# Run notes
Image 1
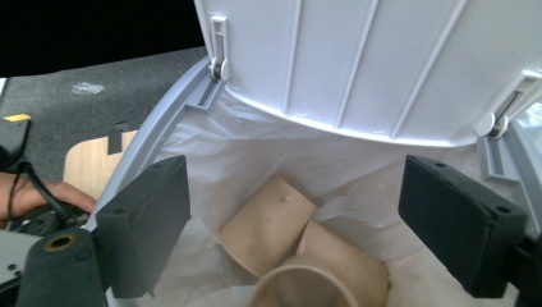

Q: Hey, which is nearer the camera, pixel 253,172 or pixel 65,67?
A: Pixel 253,172 is closest.
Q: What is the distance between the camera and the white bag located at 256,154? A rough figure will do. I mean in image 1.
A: It's roughly 0.23 metres from the lens.
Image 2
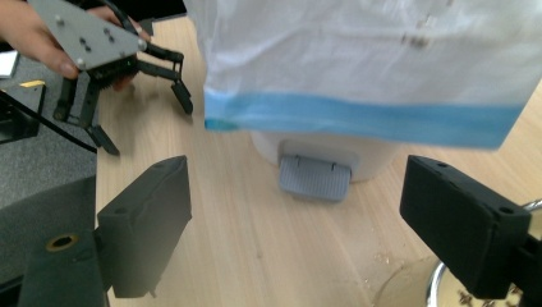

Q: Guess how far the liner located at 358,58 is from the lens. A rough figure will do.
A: I'd estimate 0.12 metres.
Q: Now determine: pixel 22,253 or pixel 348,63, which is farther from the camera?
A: Pixel 22,253, by depth.
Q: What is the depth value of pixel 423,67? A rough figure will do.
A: That's 0.11 metres.
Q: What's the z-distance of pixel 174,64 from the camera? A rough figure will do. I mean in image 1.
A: 1.49 metres from the camera.
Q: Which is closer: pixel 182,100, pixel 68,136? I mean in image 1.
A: Looks like pixel 182,100.
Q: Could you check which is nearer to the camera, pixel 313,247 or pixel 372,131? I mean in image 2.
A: Pixel 372,131 is closer.
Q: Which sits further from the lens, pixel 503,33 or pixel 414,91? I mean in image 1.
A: It's pixel 414,91.
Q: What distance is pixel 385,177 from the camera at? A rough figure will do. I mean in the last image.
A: Pixel 385,177 sits about 0.30 metres away.
